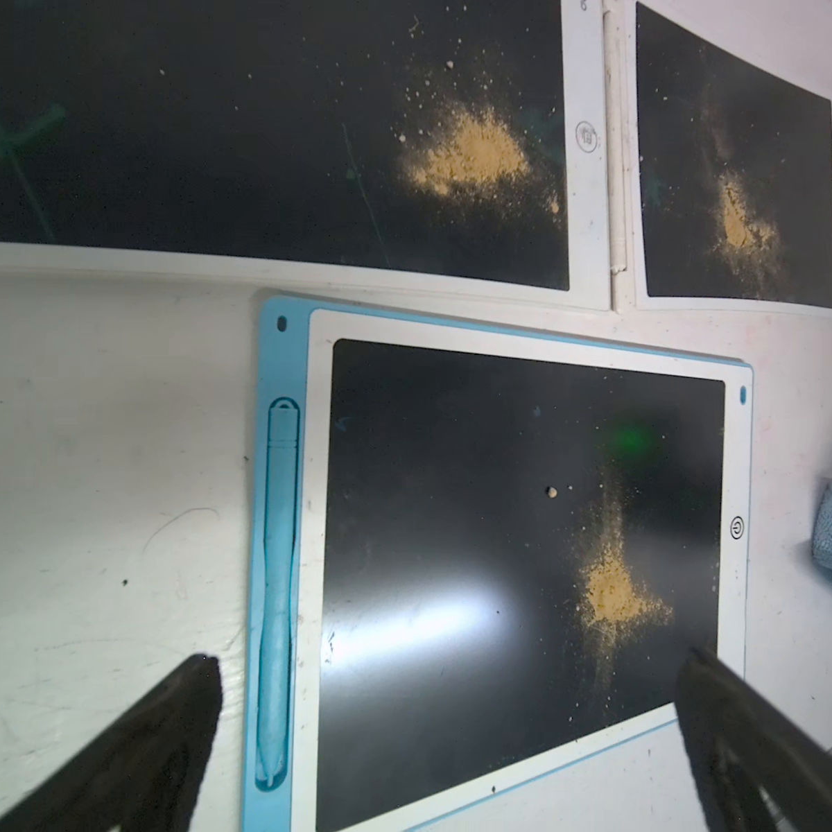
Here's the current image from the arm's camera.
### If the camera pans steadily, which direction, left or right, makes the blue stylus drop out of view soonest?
right

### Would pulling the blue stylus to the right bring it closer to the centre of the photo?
yes

